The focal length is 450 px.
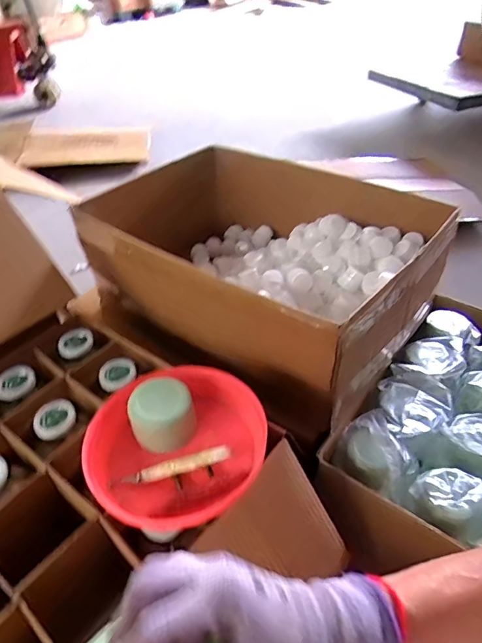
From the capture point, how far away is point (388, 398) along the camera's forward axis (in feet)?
2.798

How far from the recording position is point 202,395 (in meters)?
0.643

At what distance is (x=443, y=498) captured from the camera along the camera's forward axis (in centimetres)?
69.0

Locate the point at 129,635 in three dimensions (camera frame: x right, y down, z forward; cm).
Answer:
(-6.0, 16.8, 24.3)

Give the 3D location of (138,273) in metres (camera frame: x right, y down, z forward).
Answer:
(-0.177, -0.083, 0.788)

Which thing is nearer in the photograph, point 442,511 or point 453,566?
point 453,566

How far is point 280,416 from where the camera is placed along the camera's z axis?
0.781 metres

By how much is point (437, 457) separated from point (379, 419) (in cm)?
13.8

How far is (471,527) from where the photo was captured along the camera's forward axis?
0.670m

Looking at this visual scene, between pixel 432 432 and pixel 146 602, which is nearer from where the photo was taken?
pixel 146 602

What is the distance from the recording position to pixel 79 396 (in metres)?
0.707

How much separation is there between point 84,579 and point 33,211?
3.735 ft

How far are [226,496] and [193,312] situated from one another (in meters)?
0.317

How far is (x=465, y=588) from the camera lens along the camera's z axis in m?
0.302

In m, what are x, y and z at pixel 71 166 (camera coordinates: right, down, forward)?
(-0.901, -0.824, 2.414)

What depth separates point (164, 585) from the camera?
0.870ft

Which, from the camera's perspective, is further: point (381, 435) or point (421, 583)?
point (381, 435)

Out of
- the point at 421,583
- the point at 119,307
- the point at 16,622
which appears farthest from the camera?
the point at 119,307

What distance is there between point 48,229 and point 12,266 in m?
0.807

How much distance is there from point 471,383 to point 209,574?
0.781 m

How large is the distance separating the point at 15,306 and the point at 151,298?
0.768ft

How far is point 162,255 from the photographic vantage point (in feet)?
2.367

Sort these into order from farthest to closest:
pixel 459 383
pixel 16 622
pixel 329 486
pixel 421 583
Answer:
1. pixel 459 383
2. pixel 329 486
3. pixel 16 622
4. pixel 421 583
